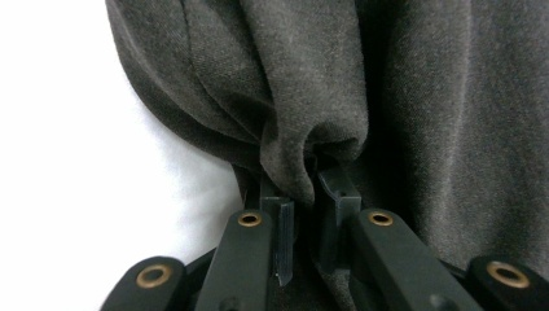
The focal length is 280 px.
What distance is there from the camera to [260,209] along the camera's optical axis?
80mm

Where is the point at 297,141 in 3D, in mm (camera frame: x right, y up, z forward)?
(6, 4, 73)

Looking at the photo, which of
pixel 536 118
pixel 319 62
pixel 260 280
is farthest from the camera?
pixel 536 118

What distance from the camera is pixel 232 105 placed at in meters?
0.08

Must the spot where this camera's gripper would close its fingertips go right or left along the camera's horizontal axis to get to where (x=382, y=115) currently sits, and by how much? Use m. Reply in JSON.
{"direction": "right", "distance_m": 0.027}

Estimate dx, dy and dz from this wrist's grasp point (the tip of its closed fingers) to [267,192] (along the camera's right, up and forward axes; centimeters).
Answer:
(-1.2, -0.3, -3.2)

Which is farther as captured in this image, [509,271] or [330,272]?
[330,272]

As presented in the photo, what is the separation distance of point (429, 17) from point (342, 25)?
0.02 meters

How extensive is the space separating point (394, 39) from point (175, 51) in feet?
0.20

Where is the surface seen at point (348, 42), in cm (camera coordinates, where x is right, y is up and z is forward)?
(2.1, 3.2, 7.8)

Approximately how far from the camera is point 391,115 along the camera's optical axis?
0.09 m

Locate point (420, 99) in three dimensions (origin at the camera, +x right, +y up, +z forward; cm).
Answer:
(4.4, 1.7, 8.4)

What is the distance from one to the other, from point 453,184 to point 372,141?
1.61 inches

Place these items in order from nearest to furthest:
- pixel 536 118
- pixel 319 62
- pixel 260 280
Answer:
pixel 260 280 < pixel 319 62 < pixel 536 118

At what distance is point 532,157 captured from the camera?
106 millimetres

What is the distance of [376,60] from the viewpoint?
0.09 metres

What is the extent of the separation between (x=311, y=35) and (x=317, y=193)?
4.4 centimetres

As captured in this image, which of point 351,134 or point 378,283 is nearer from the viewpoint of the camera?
point 378,283

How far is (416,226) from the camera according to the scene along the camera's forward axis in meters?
0.10

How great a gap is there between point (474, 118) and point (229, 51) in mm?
98

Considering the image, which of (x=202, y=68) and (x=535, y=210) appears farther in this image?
(x=535, y=210)

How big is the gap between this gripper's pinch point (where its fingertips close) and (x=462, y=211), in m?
0.07

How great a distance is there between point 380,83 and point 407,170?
3.0 cm

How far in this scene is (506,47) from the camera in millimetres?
101

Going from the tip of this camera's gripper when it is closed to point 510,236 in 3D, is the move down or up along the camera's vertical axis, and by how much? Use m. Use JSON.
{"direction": "down", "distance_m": 0.028}

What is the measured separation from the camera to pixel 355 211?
7.6 cm

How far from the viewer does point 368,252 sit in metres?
0.06
